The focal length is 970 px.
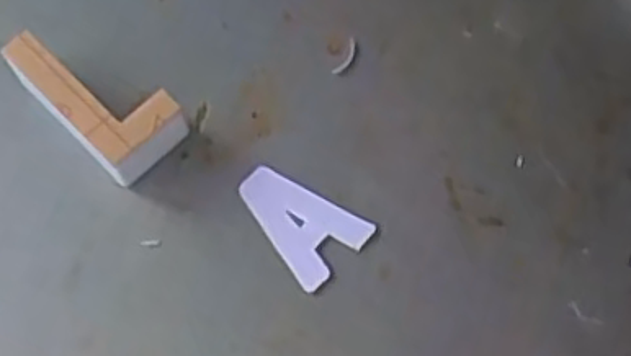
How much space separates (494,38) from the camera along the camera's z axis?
0.65m

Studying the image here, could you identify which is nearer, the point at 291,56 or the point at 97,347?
the point at 97,347

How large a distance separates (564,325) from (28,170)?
1.172ft

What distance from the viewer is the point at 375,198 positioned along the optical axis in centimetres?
62.1

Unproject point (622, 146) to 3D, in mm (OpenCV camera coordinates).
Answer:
(199, -21, 623)

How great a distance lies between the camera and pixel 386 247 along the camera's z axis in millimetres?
610

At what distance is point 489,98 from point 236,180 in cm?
17.5

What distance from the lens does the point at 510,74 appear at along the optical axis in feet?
2.11

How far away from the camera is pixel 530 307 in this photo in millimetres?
592

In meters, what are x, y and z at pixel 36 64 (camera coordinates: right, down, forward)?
(-0.174, -0.071, 0.616)

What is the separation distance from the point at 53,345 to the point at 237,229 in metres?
0.13

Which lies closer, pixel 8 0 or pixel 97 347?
pixel 97 347

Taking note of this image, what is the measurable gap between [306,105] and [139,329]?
0.18 metres

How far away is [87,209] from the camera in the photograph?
2.073ft

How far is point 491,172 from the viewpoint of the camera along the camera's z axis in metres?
0.62

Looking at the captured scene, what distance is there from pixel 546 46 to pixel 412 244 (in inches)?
6.52

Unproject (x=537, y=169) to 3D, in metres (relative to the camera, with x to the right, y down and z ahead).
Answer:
(0.143, -0.006, 0.623)

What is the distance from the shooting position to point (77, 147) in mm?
645

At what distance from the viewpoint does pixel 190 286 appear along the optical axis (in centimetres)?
60.7

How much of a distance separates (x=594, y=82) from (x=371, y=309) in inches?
8.38
